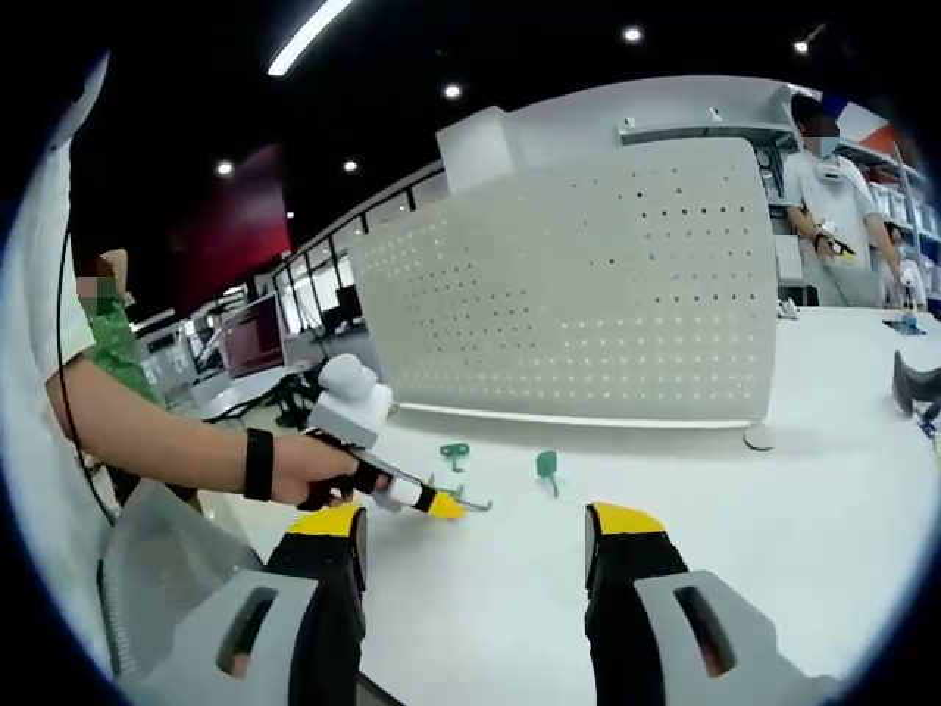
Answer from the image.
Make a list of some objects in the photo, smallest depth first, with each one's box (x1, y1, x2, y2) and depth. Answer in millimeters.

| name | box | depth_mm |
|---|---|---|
| black wristband | [243, 428, 275, 502] | 197 |
| white pegboard | [351, 138, 776, 421] | 331 |
| green plastic hook | [535, 450, 559, 499] | 339 |
| green plastic hook | [440, 443, 470, 472] | 442 |

